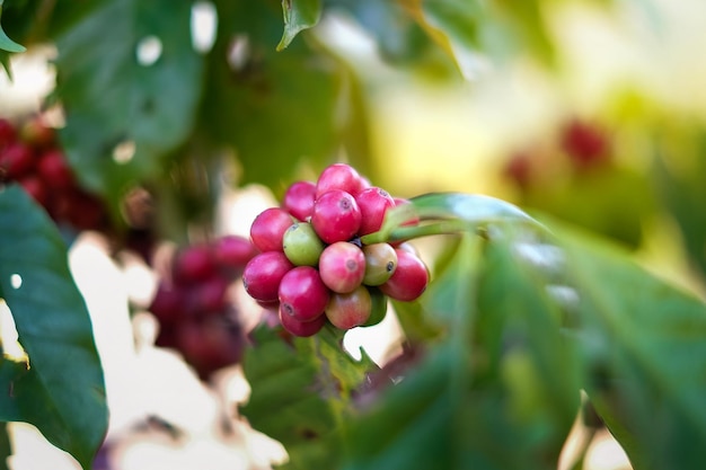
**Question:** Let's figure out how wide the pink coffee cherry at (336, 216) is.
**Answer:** 1.3 cm

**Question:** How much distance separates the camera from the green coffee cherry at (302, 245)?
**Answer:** 32.3 cm

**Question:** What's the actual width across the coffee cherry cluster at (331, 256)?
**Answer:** 4.5 cm

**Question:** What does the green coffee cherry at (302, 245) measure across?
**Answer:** 1.2 cm

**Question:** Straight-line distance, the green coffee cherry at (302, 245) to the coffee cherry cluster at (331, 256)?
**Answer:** 1.2 cm

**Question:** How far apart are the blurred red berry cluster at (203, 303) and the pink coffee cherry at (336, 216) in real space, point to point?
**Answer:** 15.2 cm

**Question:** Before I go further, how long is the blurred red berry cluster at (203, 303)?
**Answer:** 4.9 cm

